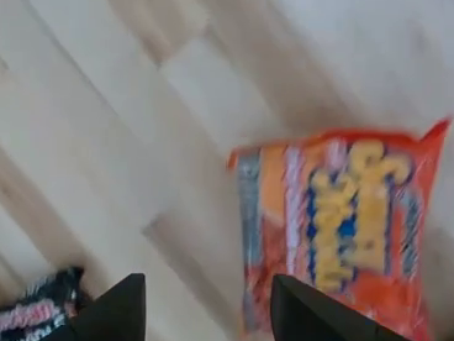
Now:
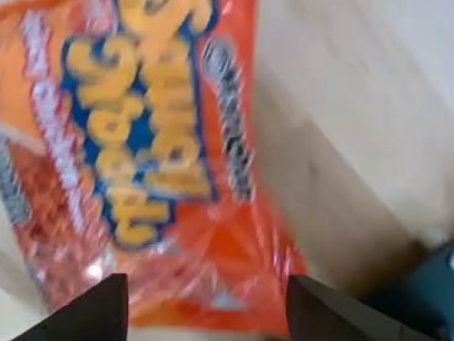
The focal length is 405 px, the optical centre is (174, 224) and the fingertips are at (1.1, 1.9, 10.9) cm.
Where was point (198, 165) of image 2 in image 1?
[382, 253]
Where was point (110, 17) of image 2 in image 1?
[342, 162]
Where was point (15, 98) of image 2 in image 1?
[273, 194]
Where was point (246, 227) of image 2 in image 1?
[402, 294]
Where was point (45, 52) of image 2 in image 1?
[298, 173]
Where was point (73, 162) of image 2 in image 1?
[298, 235]
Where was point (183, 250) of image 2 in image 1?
[357, 299]
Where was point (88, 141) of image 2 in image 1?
[310, 225]
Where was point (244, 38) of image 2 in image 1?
[426, 190]
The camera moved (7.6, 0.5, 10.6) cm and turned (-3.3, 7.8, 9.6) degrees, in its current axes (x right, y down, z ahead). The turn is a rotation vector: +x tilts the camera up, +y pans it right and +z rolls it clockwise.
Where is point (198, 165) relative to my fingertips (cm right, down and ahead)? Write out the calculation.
In image 1: (382, 253)
Lens distortion: small
Corrected for the turn = (382, 253) rotated by (3.3, -7.8, -9.6) degrees = (317, 200)
Parallax in x = 317 - 198 = 119 px
Pixels from centre = 317 - 174 = 143 px
Depth = (focal length · move right - pixels from centre · move ahead) / parallax = (405 · 7.6 - 143 · 10.6) / 119 = (3078 - 1515.8) / 119 = 1562.2 / 119 = 13.1 cm
Right of the camera = (x - centre x) · depth / focal length = (198 - 174) · 13.1 / 405 = 0.8 cm
Down from the camera = (y - centre y) · depth / focal length = (165 - 224) · 13.1 / 405 = -1.9 cm
Offset = (right, down, depth) - fingertips = (0.8, -1.9, 13.1) - (1.1, 1.9, 10.9) = (-0.3, -3.8, 2.2) cm
Would the fingertips close on that exact spot? no
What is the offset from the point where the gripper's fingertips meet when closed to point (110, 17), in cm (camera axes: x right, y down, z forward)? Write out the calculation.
In image 1: (342, 162)
Lens distortion: small
Corrected for the turn = (342, 162) rotated by (3.3, -7.8, -9.6) degrees = (268, 119)
Parallax in x = 268 - 110 = 158 px
Pixels from centre = 268 - 174 = 94 px
Depth = (focal length · move right - pixels from centre · move ahead) / parallax = (405 · 7.6 - 94 · 10.6) / 158 = (3078 - 996.4) / 158 = 2081.6 / 158 = 13.2 cm
Right of the camera = (x - centre x) · depth / focal length = (110 - 174) · 13.2 / 405 = -2.1 cm
Down from the camera = (y - centre y) · depth / focal length = (17 - 224) · 13.2 / 405 = -6.7 cm
Offset = (right, down, depth) - fingertips = (-2.1, -6.7, 13.2) - (1.1, 1.9, 10.9) = (-3.2, -8.6, 2.3) cm
Would the fingertips close on that exact spot? no
